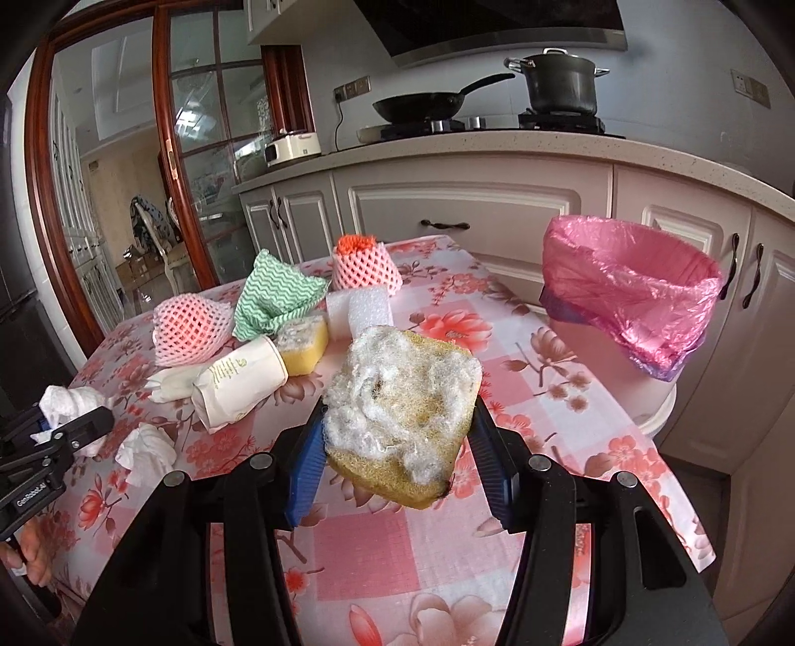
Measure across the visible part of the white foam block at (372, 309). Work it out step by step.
True size ≈ 3.7 cm
Opposite edges: (348, 314), (390, 307)
Size in the image = √((390 − 348)² + (314 − 307)²) = 43 px
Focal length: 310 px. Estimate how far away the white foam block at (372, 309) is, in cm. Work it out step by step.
Depth = focal length × true size / size in the image = 310 × 3.7 / 43 = 26.7 cm
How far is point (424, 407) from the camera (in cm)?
10.7
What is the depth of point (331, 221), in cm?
94.3
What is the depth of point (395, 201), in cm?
74.3
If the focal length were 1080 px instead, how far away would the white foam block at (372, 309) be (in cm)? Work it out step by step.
Depth = focal length × true size / size in the image = 1080 × 3.7 / 43 = 92.9 cm
